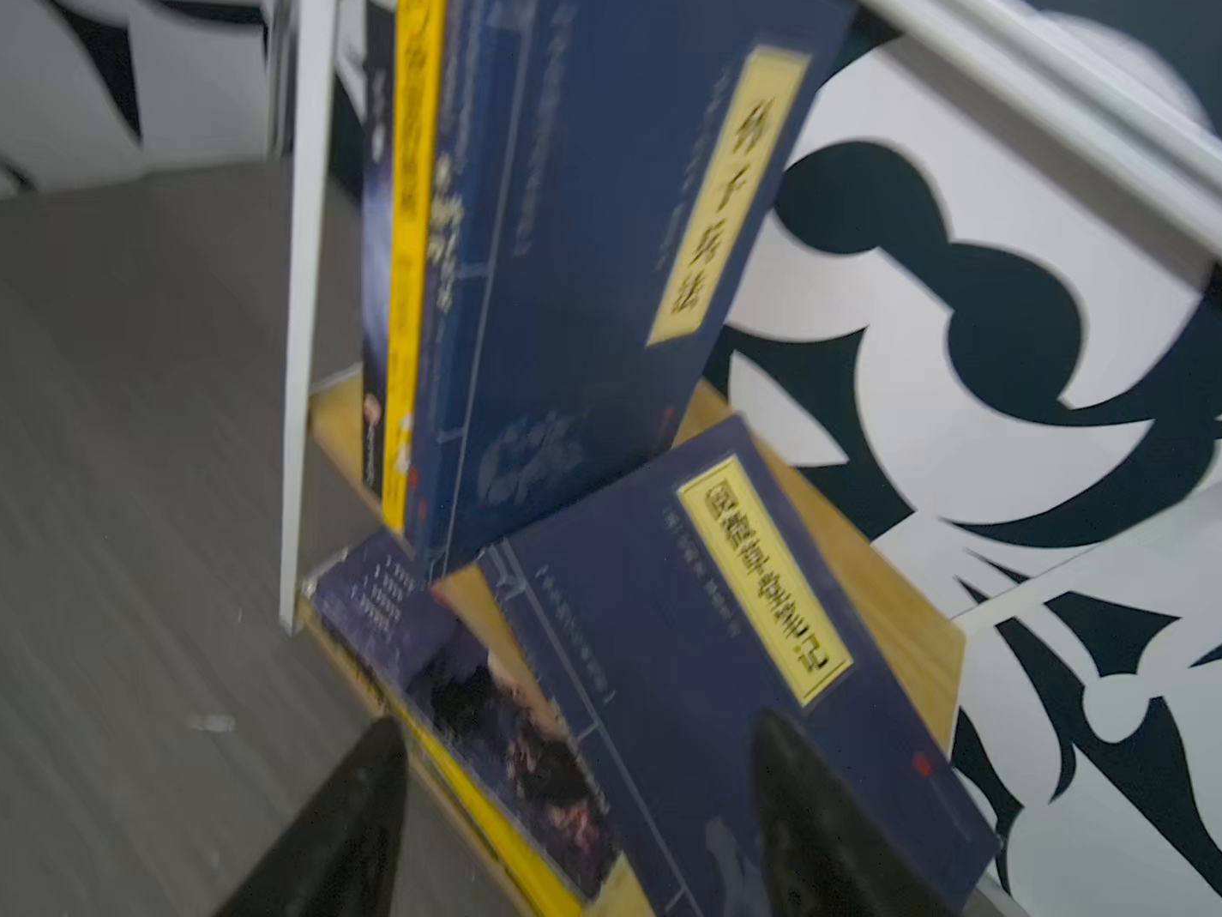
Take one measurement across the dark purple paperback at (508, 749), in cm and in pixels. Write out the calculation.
True size ≈ 20.3 cm
Edges: (340, 561), (611, 864)
Apparent size = √((611 - 340)² + (864 - 561)²) = 407 px
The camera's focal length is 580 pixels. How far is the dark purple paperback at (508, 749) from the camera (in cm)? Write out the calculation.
Depth = focal length · true size / apparent size = 580 · 20.3 / 407 = 28.9 cm
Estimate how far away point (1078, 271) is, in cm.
32.8
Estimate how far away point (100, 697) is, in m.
0.312
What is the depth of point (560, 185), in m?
0.147
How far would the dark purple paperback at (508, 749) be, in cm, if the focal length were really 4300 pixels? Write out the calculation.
Depth = focal length · true size / apparent size = 4300 · 20.3 / 407 = 214.5 cm
